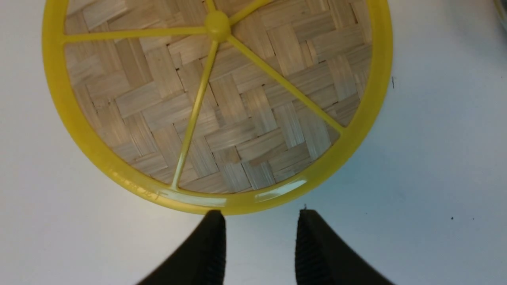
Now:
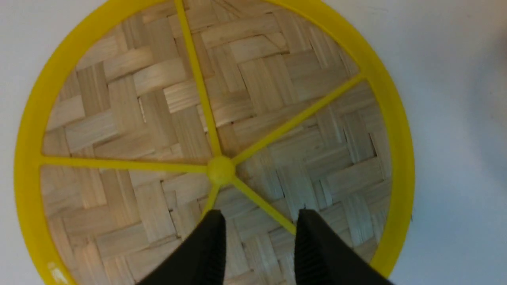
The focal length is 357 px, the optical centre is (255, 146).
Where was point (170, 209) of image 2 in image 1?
[177, 68]
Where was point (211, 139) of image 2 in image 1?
[207, 5]
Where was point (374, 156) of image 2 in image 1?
[356, 23]
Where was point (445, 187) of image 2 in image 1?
[422, 56]
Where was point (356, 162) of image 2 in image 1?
[339, 27]
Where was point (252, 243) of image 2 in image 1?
[249, 95]
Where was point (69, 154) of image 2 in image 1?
[88, 31]
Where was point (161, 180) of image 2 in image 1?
[167, 44]
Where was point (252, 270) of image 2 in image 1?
[249, 117]
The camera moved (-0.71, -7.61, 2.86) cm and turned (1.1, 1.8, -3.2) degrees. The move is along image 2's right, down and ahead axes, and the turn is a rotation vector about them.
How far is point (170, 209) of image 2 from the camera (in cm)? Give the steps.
In image 1: (177, 68)
Lens distortion: small
Corrected for the turn = (177, 68) rotated by (-1.1, -1.8, 3.2) degrees = (170, 70)
Disparity in y = 70 - 209 = -139 px
Pixels from centre = 70 - 146 = -76 px
Depth = (focal length × move down - pixels from centre × move ahead) / disparity = (357 × (-7.61) - (-76) × 2.86) / (-139) = (-2716.77 - (-217.36)) / (-139) = -2499.41 / (-139) = 18.0 cm
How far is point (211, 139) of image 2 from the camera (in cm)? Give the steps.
In image 1: (207, 5)
Lens distortion: small
Corrected for the turn = (207, 5) rotated by (-1.1, -1.8, 3.2) degrees = (204, 10)
Disparity in y = 10 - 139 = -129 px
Pixels from centre = 10 - 146 = -136 px
Depth = (focal length × move down - pixels from centre × move ahead) / disparity = (357 × (-7.61) - (-136) × 2.86) / (-129) = (-2716.77 - (-388.96)) / (-129) = -2327.81 / (-129) = 18.0 cm
